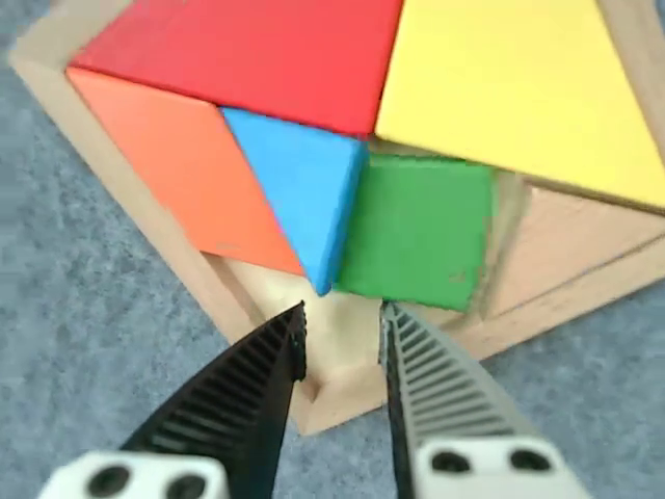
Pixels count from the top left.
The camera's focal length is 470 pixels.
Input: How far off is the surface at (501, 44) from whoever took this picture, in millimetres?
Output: The distance from the camera to the surface at (501, 44) is 95 millimetres.
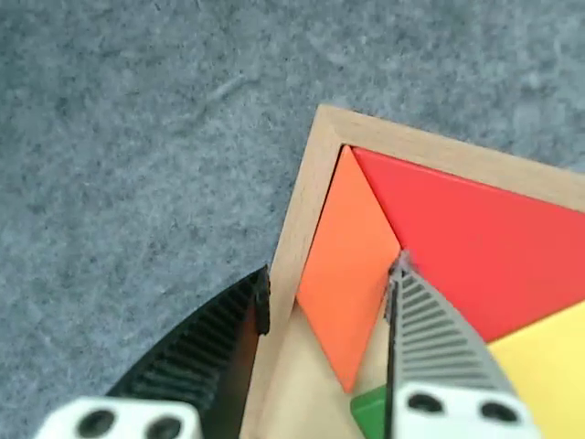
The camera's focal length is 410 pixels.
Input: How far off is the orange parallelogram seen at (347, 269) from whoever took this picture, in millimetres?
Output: The distance from the camera to the orange parallelogram seen at (347, 269) is 125 millimetres.
